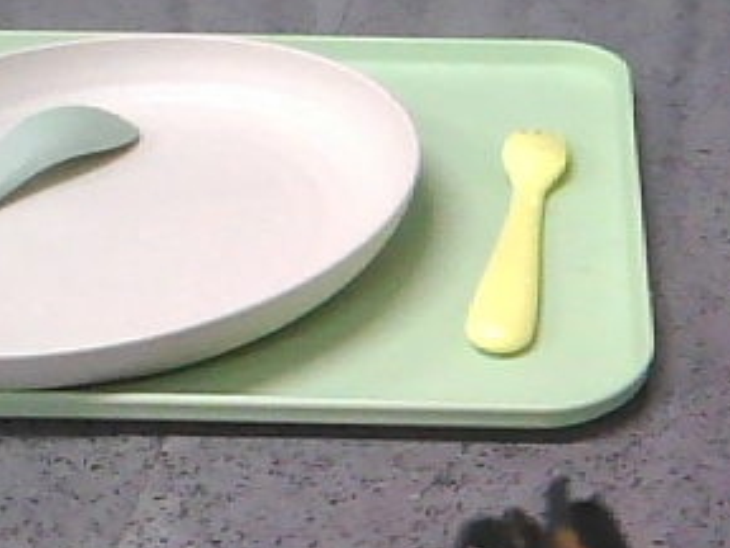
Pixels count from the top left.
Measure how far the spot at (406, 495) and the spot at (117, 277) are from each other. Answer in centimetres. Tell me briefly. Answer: Around 14.7 centimeters.
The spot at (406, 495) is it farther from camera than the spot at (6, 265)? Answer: No
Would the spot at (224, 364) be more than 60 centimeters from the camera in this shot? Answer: No
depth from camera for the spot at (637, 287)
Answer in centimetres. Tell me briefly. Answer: About 40.6 centimeters from the camera.
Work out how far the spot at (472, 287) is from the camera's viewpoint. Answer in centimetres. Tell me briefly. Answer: Estimated at 42.4 centimeters.
